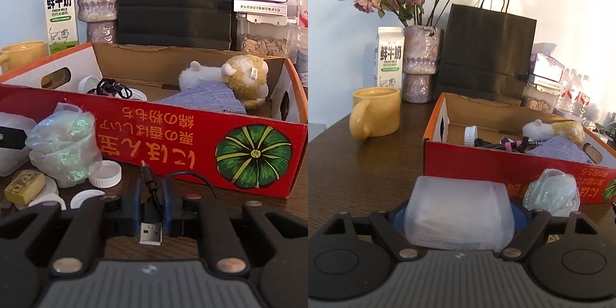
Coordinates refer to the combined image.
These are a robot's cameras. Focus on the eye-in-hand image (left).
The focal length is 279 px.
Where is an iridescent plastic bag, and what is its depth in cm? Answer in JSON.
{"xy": [64, 144], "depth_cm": 20.7}
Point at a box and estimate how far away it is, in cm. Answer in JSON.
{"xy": [150, 132], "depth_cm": 22.5}
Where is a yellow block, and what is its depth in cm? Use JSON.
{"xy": [24, 187], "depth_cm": 19.4}
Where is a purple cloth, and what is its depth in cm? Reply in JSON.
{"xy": [206, 97], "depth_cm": 28.5}
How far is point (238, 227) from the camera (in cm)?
8.1
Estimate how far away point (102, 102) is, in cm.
22.9
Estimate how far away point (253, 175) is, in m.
0.21
